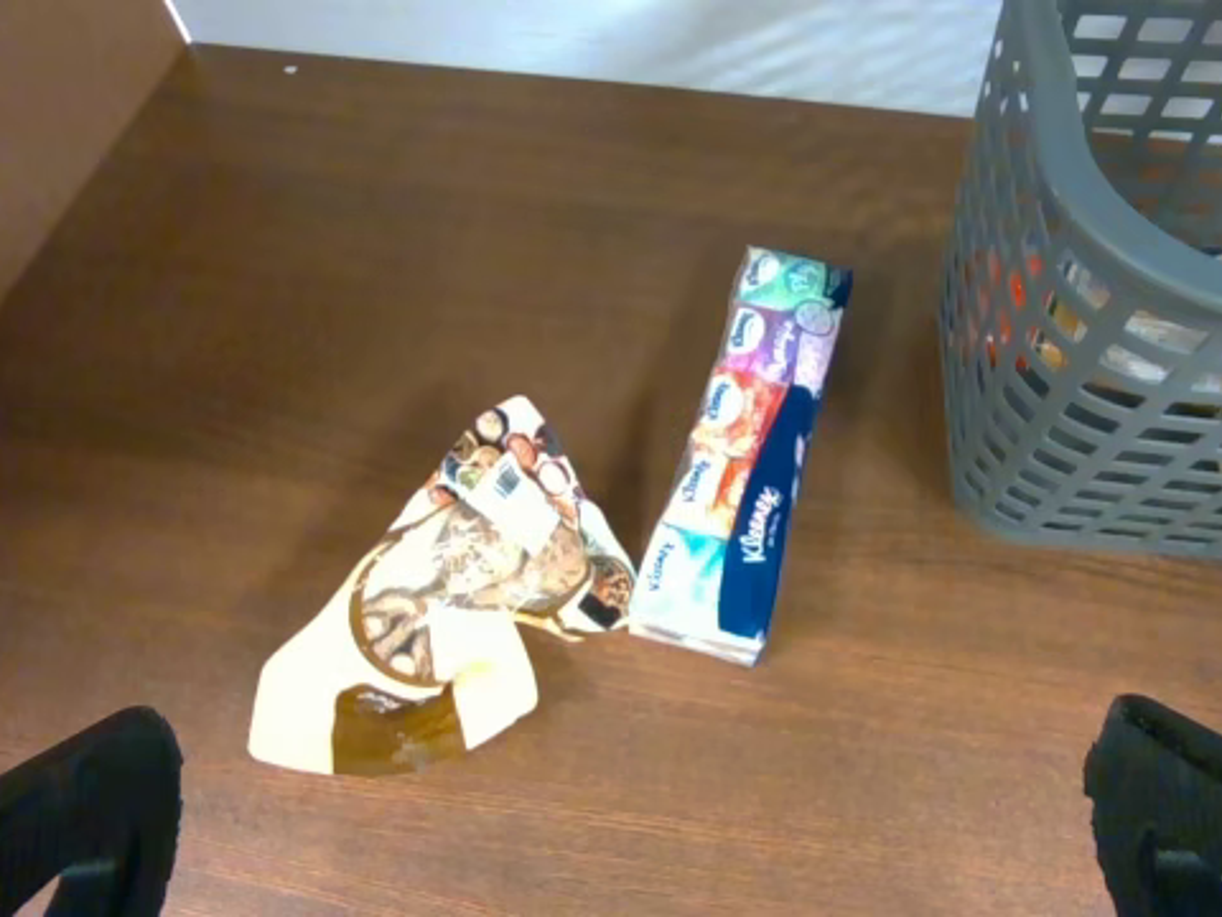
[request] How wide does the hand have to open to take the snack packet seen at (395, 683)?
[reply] 11.7 cm
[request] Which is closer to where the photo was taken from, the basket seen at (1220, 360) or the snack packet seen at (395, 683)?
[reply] The basket
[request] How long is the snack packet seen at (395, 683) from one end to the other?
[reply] 19.3 cm
